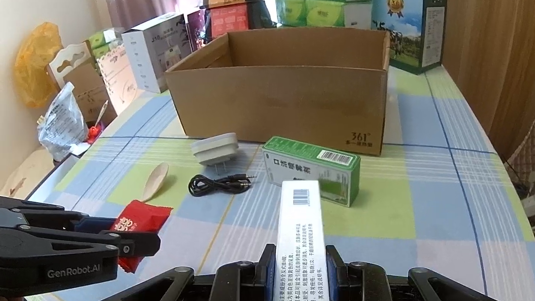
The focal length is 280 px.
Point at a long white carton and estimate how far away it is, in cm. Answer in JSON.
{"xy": [301, 289], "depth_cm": 11.1}
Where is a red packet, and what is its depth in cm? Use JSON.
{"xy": [138, 216], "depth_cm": 19.6}
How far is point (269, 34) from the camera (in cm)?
50.2
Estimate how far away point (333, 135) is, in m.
0.384
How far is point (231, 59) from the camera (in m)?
0.559
